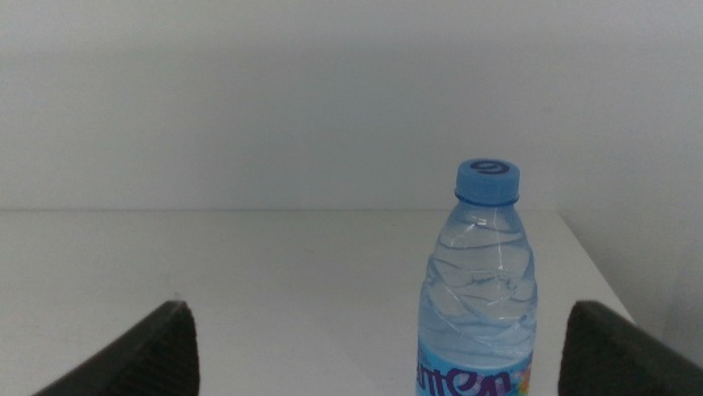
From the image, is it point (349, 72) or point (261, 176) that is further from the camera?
point (261, 176)

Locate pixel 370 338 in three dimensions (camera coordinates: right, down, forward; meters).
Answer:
(0.014, 0.104, 0.446)

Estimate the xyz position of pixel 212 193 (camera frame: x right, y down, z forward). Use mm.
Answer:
(-150, -5, 645)

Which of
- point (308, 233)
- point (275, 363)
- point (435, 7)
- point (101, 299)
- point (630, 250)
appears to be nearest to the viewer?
point (275, 363)

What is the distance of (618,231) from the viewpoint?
25.76 inches

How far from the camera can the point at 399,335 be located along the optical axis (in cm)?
45.0

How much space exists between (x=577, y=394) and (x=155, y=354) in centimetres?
7.6

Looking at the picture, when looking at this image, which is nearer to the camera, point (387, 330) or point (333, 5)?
point (387, 330)

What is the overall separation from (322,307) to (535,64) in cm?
31.1

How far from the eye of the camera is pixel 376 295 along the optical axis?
0.50 metres

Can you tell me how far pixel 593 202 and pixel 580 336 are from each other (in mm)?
571

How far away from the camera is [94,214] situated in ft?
2.14

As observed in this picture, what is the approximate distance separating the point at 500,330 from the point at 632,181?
39.6 cm

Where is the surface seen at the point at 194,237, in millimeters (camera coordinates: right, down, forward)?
(-158, 39, 601)

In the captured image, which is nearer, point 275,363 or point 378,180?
point 275,363

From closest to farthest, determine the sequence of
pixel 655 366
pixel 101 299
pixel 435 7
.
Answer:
pixel 655 366 < pixel 101 299 < pixel 435 7

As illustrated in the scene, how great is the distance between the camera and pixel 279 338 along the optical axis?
1.462ft

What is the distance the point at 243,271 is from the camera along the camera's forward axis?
53.7 cm

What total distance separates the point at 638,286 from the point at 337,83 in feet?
1.33

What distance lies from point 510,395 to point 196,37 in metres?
0.43

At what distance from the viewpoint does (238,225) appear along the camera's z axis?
62.8cm

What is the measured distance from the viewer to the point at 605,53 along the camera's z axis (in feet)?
1.89

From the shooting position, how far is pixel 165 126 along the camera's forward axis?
0.61 meters
